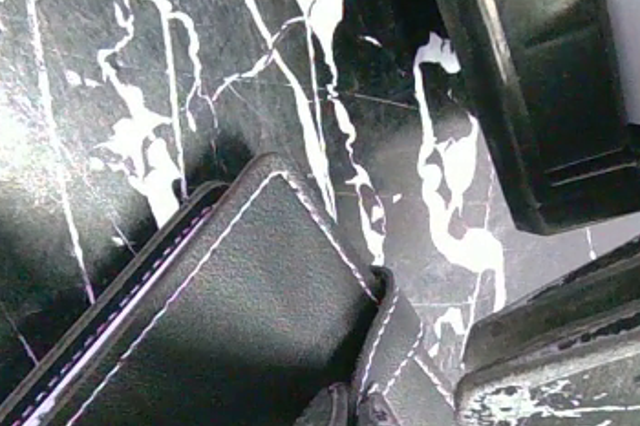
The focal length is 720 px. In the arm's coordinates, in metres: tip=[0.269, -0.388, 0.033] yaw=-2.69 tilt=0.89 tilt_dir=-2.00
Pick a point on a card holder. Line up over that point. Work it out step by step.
Card holder: at (174, 361)
Going straight down, the gripper lands at: (349, 404)
Error right in the image ≈ -0.036 m
Error up in the image ≈ 0.017 m
Image right, in the arm's axes = (cos(yaw), sin(yaw)) = (cos(-2.69), sin(-2.69)) = (-0.900, -0.436)
Image up, in the arm's axes = (-sin(yaw), cos(yaw)) = (0.436, -0.900)
Move = error right · image right + error up · image up = -0.036 · (-0.900, -0.436) + 0.017 · (0.436, -0.900) = (0.040, 0.000) m
Goal = tip + move = (0.269, -0.388) + (0.040, 0.000) = (0.309, -0.388) m
Distance to move = √(0.040² + 0.000²) = 0.040 m
Already lined up (within 0.02 m)? 0.040 ≥ 0.02, so no
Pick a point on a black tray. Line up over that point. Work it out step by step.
Black tray: at (503, 68)
Going straight down, the gripper lands at: (349, 404)
Error right in the image ≈ 0.025 m
Error up in the image ≈ 0.067 m
Image right, in the arm's axes = (cos(yaw), sin(yaw)) = (cos(-2.69), sin(-2.69)) = (-0.900, -0.436)
Image up, in the arm's axes = (-sin(yaw), cos(yaw)) = (0.436, -0.900)
Move = error right · image right + error up · image up = 0.025 · (-0.900, -0.436) + 0.067 · (0.436, -0.900) = (0.007, -0.071) m
Goal = tip + move = (0.269, -0.388) + (0.007, -0.071) = (0.276, -0.459) m
Distance to move = √(0.007² + (-0.071)²) = 0.071 m
Already lined up (within 0.02 m)? 0.071 ≥ 0.02, so no
